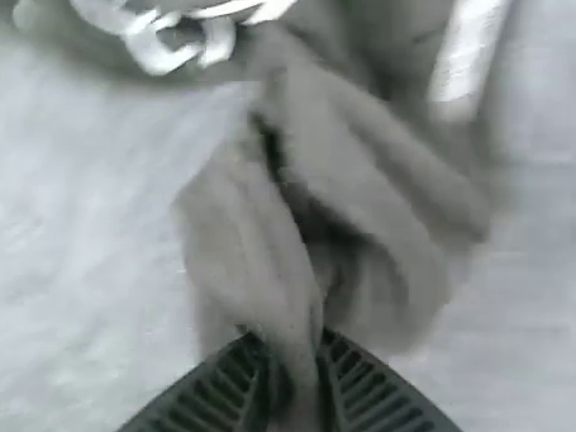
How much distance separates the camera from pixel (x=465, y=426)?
25.7 centimeters.
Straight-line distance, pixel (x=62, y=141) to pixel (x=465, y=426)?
21.0 centimeters.
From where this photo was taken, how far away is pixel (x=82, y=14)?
19.8 centimeters.
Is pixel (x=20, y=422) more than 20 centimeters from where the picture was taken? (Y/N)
Y.
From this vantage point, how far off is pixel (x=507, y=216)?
23.9 centimeters.
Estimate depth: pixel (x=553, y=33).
22.4 centimeters.
